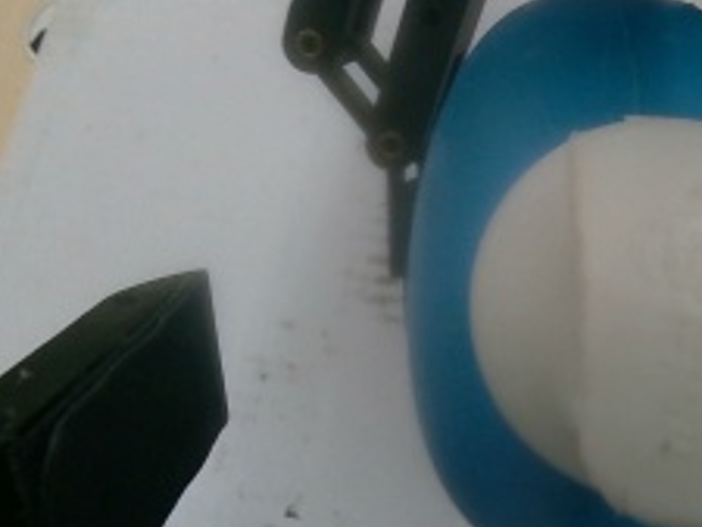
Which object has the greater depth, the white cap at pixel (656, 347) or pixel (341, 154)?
pixel (341, 154)
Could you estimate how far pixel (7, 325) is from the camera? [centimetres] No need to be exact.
~44 centimetres
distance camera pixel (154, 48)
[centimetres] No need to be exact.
~46 centimetres
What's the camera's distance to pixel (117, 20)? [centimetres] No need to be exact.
~48 centimetres
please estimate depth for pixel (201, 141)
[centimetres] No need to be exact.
~44 centimetres
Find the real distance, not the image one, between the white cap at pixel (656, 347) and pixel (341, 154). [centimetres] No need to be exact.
~38 centimetres
